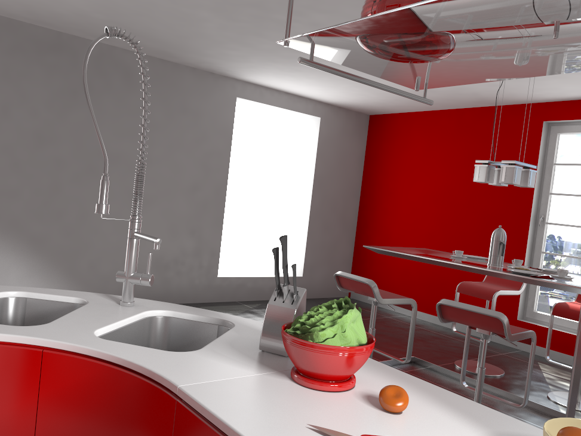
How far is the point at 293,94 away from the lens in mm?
6593

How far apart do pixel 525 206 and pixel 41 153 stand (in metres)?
4.87

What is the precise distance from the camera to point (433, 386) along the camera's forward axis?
1.33 m

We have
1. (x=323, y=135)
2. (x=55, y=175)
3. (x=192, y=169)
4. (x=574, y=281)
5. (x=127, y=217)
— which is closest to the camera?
(x=574, y=281)

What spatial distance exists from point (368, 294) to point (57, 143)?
3318mm

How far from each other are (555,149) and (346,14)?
10.3 feet

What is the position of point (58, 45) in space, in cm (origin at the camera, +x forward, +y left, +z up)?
(489, 214, 159)

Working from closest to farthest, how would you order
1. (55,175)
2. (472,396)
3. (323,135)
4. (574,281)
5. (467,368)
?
(574,281) < (472,396) < (467,368) < (55,175) < (323,135)

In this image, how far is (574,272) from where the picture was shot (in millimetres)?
5317

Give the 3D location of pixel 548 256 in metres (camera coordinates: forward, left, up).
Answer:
(5.53, -2.69, -0.40)

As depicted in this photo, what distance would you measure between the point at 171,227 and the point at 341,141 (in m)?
2.71

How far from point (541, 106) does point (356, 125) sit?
2469mm

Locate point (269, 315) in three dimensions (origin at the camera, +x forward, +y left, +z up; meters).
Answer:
(1.47, 0.06, -0.27)

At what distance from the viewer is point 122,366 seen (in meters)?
1.30

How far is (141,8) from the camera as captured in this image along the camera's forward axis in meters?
3.97

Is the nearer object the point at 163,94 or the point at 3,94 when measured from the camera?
the point at 3,94

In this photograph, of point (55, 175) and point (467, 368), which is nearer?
point (467, 368)

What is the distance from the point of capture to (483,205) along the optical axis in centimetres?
601

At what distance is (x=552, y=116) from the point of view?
215 inches

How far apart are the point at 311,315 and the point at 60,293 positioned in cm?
105

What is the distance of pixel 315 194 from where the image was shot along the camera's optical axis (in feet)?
23.0

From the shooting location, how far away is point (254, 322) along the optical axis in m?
1.78

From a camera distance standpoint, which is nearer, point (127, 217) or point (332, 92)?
point (127, 217)
